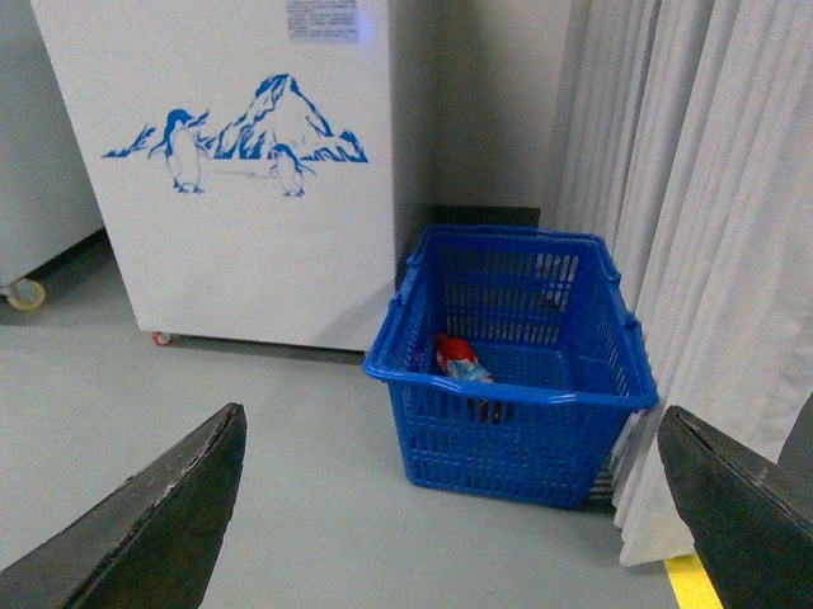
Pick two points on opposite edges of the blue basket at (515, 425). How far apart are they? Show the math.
Actual size ≈ 33.3 cm
Opposite edges: (374, 341), (655, 384)
Size in pixels = √((655 - 374)² + (384 - 341)²) = 284 px
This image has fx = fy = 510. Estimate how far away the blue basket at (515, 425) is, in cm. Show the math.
Depth = focal length × actual size / size in pixels = 510 × 33.3 / 284 = 59.8 cm
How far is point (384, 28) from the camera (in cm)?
64.0
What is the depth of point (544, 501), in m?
0.71
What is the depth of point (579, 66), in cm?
102.3
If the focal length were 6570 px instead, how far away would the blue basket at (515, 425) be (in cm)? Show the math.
Depth = focal length × actual size / size in pixels = 6570 × 33.3 / 284 = 770.4 cm
